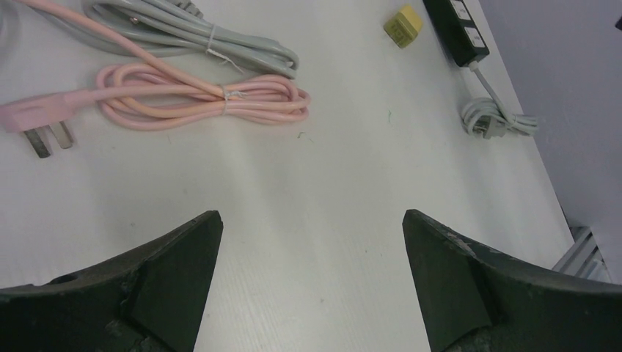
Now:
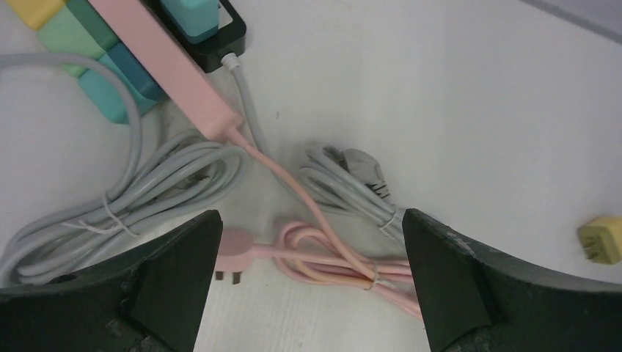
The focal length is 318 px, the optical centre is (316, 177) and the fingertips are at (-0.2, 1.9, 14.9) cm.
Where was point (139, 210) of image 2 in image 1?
out of view
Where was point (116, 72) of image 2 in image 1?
out of view
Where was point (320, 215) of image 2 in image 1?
[133, 44]
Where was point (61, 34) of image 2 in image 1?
out of view
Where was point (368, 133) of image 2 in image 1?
out of view
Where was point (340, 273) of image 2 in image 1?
[189, 104]
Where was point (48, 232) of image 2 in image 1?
out of view
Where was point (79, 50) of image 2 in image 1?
out of view
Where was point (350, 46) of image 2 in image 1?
out of view
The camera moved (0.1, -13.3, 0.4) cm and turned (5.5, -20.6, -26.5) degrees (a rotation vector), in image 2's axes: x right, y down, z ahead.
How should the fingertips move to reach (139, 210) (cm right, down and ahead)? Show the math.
Match in image 1: out of view, so can't triangulate
Depth ≈ 21.9 cm
Right of the camera = (x - centre x) · depth / focal length = (139 - 316) · 21.9 / 318 = -12.2 cm
Down from the camera = (y - centre y) · depth / focal length = (210 - 177) · 21.9 / 318 = 2.3 cm
Offset = (right, down, depth) - fingertips = (-12.2, 2.3, 21.9) - (-0.2, 1.9, 14.9) = (-12.0, 0.4, 7.0) cm
Would closing now pinch that exact spot? no
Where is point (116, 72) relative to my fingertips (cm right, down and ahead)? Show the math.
Match in image 1: out of view, so can't triangulate
Depth ≈ 22.6 cm
Right of the camera ≈ -14.3 cm
Down from the camera ≈ -7.6 cm
Offset = (right, down, depth) - fingertips = (-14.3, -7.6, 22.6) - (-0.2, 1.9, 14.9) = (-14.1, -9.5, 7.7) cm
Would closing now pinch that exact spot? no
